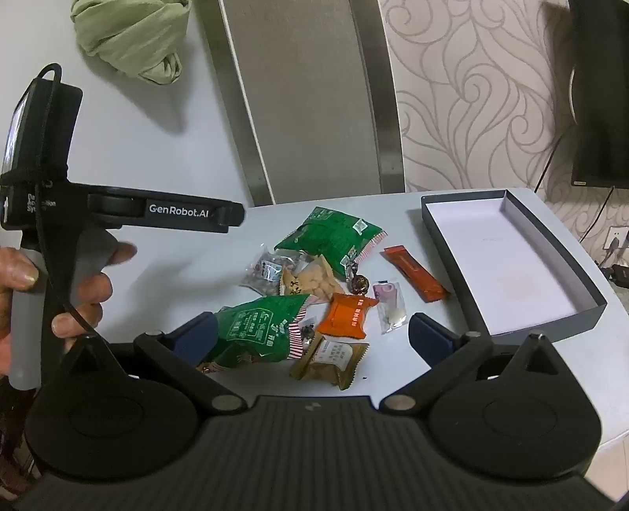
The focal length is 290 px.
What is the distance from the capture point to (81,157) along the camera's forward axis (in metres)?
0.42

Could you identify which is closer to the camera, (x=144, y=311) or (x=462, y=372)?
(x=462, y=372)

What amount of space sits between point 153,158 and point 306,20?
1.568 ft

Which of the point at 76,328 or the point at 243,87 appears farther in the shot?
the point at 243,87

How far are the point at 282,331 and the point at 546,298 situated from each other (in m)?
0.32

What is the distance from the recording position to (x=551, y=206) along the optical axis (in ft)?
1.97

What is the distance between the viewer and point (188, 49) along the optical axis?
572mm

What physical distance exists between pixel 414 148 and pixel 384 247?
1.087 ft

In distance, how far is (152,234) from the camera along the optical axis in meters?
0.64

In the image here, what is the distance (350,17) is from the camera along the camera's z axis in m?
0.45

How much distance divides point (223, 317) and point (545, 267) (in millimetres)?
417

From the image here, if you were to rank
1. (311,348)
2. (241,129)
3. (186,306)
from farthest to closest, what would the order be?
(241,129), (186,306), (311,348)

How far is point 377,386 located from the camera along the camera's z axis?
0.821ft

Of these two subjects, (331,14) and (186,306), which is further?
(331,14)

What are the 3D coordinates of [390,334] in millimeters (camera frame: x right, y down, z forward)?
(82, 94, 299)

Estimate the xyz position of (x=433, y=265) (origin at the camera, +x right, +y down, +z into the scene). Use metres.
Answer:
(0.162, 0.024, 0.376)

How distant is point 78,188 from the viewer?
4.31 inches

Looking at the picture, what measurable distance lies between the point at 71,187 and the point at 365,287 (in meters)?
0.32

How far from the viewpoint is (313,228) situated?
16.04 inches

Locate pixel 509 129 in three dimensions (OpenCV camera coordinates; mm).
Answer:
(458, -278, 537)

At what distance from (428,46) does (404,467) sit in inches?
27.02

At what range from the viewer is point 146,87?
0.56 m

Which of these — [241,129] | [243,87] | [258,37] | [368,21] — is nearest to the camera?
[368,21]
